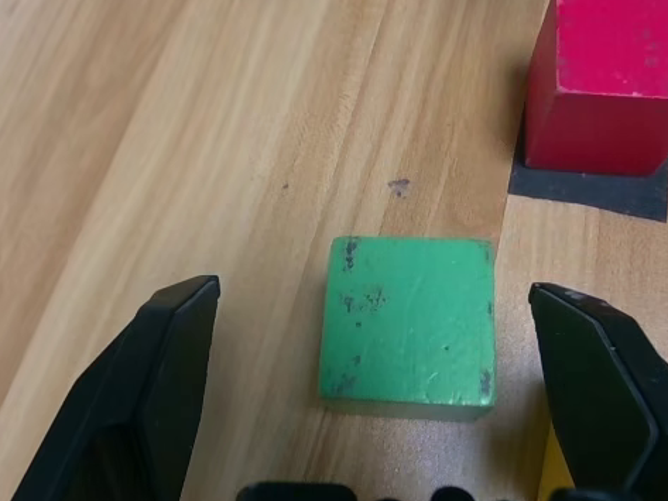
1. Is it point (113, 123) or point (422, 352) that's closer to the camera?
Point (422, 352)
2. Which object lies further away from the lens, point (144, 295) or the green block seen at (411, 321)?
Point (144, 295)
3. How far away from the viewer does point (261, 424) sit?
Approximately 16.2 cm
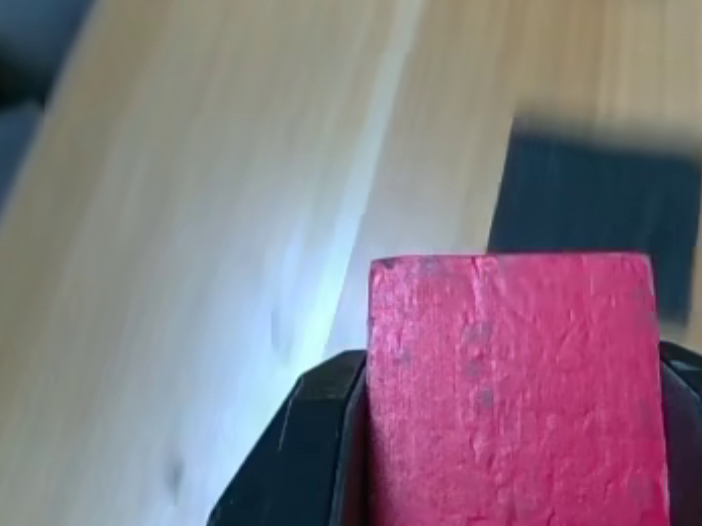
4. Is it point (494, 353) or point (431, 231) that's closer to the camera?
Point (494, 353)
5. Which object lies further away from the lens, point (324, 348) or the red block seen at (514, 397)?
Point (324, 348)
6. How far away from the viewer does point (144, 330) sit?
Approximately 18.8 cm
